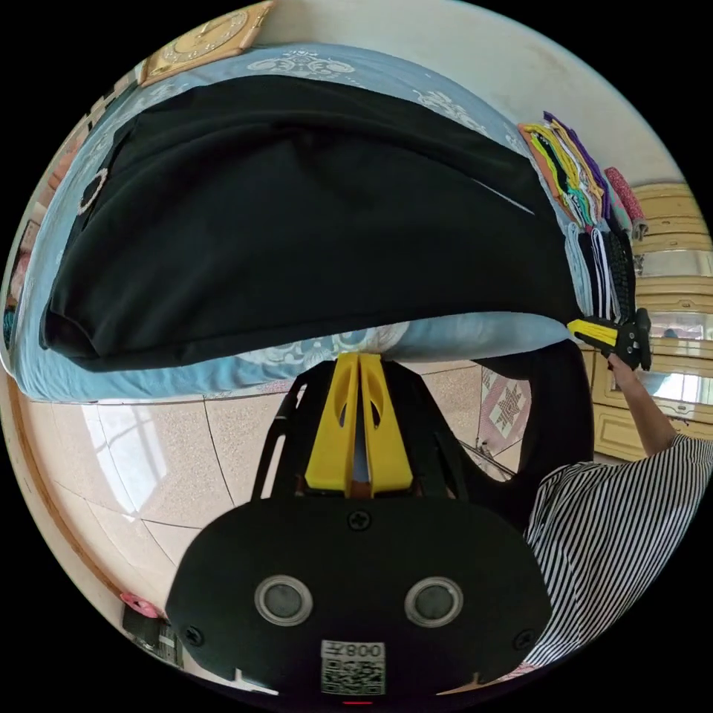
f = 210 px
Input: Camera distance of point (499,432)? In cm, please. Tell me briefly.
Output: Maybe 120.6 cm.
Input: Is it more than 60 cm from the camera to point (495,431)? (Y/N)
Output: Y.
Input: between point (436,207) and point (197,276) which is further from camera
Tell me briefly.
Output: Point (436,207), it's more distant.
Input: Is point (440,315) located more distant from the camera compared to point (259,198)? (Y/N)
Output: Y.
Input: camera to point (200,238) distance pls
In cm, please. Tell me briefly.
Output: Depth: 15.6 cm.
